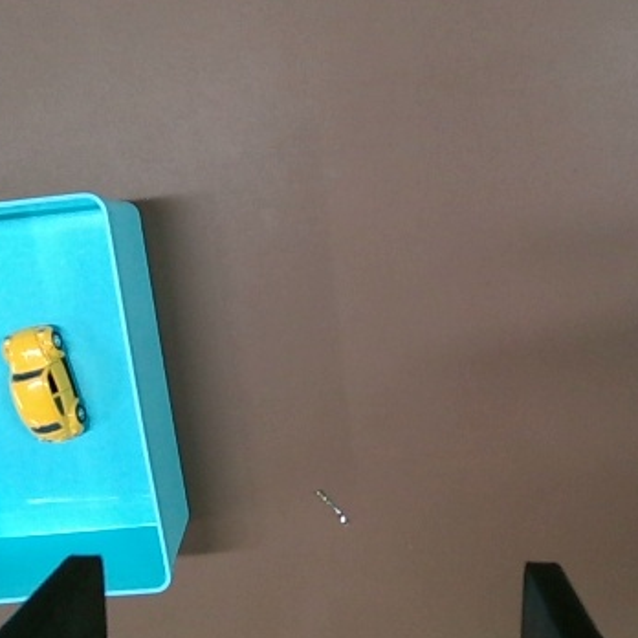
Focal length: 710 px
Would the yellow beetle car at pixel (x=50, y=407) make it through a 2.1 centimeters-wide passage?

no

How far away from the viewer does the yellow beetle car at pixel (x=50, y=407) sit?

approximately 57.2 centimeters

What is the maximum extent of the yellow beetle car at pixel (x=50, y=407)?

approximately 9.6 centimeters

